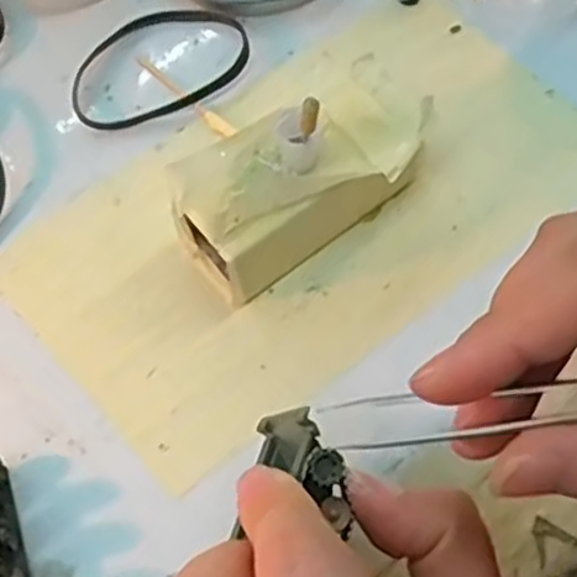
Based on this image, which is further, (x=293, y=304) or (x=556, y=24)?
(x=556, y=24)

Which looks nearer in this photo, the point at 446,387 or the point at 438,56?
the point at 446,387

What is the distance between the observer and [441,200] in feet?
0.948

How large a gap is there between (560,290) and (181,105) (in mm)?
191

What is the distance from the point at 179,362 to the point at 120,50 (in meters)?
0.133

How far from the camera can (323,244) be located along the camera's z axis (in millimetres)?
285

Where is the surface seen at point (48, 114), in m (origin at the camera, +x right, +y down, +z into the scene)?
(-0.089, -0.065, 0.315)

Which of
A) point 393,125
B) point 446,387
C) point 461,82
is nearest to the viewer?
point 446,387

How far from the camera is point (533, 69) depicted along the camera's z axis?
310mm

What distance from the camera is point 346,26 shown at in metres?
0.318

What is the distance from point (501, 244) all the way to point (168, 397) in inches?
4.70

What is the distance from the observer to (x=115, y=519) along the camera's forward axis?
0.818 feet

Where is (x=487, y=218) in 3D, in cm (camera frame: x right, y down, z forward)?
(6.8, -2.4, 28.4)

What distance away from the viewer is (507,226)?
28.1 centimetres

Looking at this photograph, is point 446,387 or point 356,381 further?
point 356,381

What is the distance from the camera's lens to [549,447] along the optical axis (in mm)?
163

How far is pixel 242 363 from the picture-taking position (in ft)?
0.880

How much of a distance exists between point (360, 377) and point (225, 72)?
0.430 feet

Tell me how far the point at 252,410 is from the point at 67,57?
162mm

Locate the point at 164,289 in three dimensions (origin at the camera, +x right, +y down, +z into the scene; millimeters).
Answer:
(-41, 0, 281)

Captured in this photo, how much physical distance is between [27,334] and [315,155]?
0.110m

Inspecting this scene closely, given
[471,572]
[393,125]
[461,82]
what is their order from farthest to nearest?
[461,82], [393,125], [471,572]

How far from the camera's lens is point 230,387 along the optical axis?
0.870 ft
